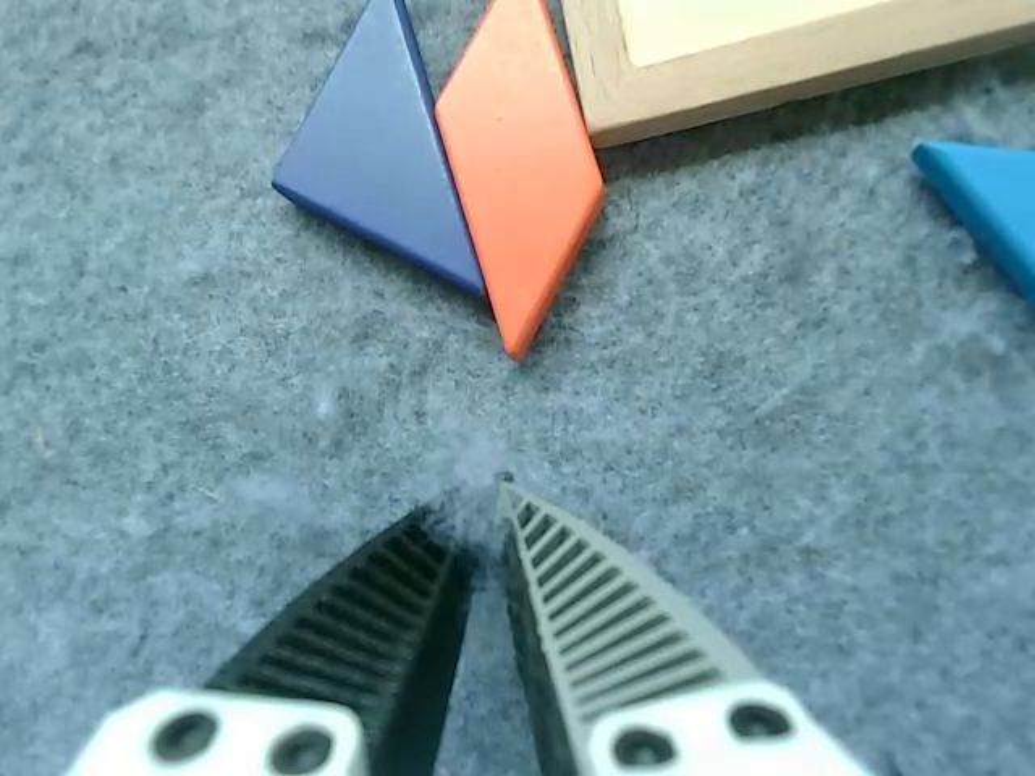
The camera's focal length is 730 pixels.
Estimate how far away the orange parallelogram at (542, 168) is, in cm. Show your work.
Real size ≈ 2.5 cm
Opposite edges: (460, 193), (592, 154)
Size in pixels = √((592 - 460)² + (193 - 154)²) = 138 px
Depth = focal length × real size / size in pixels = 730 × 2.5 / 138 = 13.2 cm
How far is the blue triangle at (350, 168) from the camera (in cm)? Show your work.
Real size ≈ 3.2 cm
Opposite edges: (278, 188), (440, 144)
Size in pixels = √((440 - 278)² + (188 - 144)²) = 168 px
Depth = focal length × real size / size in pixels = 730 × 3.2 / 168 = 13.9 cm
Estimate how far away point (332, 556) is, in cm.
14.3
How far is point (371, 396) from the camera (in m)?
0.143
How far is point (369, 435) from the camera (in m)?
0.143
